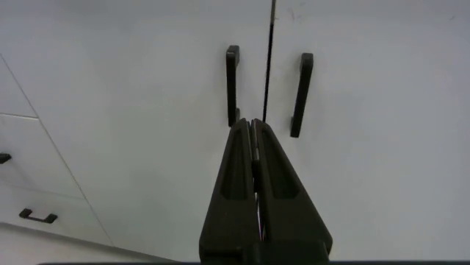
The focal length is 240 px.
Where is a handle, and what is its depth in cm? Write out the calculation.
Location: (307, 56)
Opposite edges: (295, 137), (308, 53)
Size in the image = sqrt((308 - 295)**2 + (137 - 53)**2) = 85 px
Real size ~ 10.2 cm
Depth = focal length * real size / size in the image = 240 * 10.2 / 85 = 28.8 cm
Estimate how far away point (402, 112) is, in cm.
29.1
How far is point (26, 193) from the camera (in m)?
0.633
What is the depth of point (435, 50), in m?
0.245
